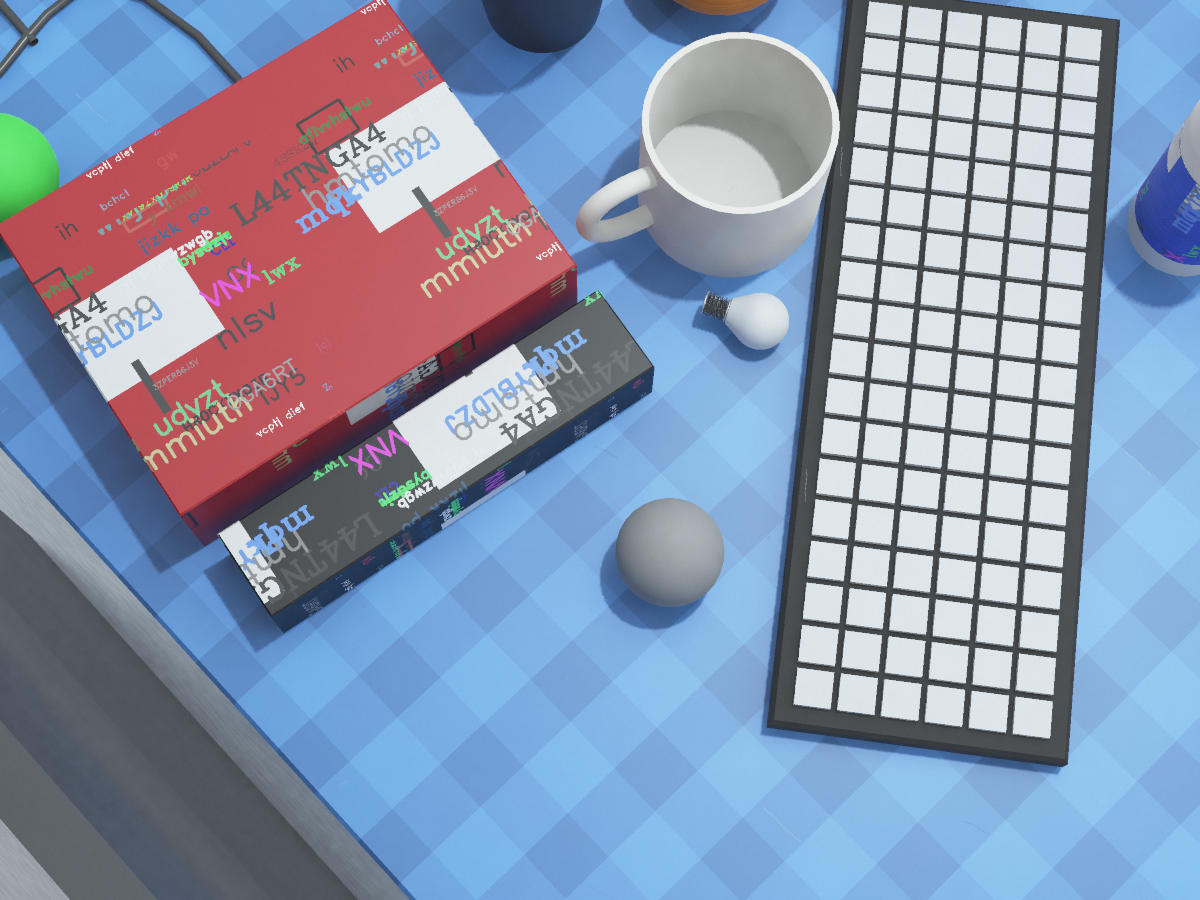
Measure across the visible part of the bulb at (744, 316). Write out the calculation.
True size: about 2.2 cm
Edges: (743, 343), (745, 296)
Size in the image = sqrt((745 - 743)^2 + (343 - 296)^2) = 47 px
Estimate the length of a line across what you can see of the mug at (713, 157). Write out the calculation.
True size: about 11.0 cm
Edges: (683, 264), (749, 33)
Size in the image = sqrt((749 - 683)^2 + (264 - 33)^2) = 240 px
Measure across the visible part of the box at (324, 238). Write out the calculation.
True size: about 20.1 cm
Edges: (98, 387), (483, 135)
Size in the image = sqrt((483 - 98)^2 + (387 - 135)^2) = 460 px
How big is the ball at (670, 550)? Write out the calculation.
True size: about 4.6 cm
Edges: (670, 498), (670, 606)
Size in the image = 606 - 498 = 108 px
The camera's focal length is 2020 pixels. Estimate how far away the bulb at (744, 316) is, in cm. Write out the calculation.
Depth = focal length * true size / size in the image = 2020 * 2.2 / 47 = 94.6 cm
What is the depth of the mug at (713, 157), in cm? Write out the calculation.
Depth = focal length * true size / size in the image = 2020 * 11.0 / 240 = 92.6 cm
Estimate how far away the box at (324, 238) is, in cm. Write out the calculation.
Depth = focal length * true size / size in the image = 2020 * 20.1 / 460 = 88.3 cm
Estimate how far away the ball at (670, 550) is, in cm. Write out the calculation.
Depth = focal length * true size / size in the image = 2020 * 4.6 / 108 = 86.0 cm
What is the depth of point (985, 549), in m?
0.892
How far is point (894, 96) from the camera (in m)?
0.954
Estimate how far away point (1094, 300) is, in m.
0.927
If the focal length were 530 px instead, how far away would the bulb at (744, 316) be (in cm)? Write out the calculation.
Depth = focal length * true size / size in the image = 530 * 2.2 / 47 = 24.8 cm
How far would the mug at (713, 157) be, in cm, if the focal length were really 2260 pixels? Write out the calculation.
Depth = focal length * true size / size in the image = 2260 * 11.0 / 240 = 103.6 cm
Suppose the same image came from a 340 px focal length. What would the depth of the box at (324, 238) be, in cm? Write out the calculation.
Depth = focal length * true size / size in the image = 340 * 20.1 / 460 = 14.9 cm
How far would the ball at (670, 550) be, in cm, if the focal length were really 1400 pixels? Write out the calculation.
Depth = focal length * true size / size in the image = 1400 * 4.6 / 108 = 59.6 cm
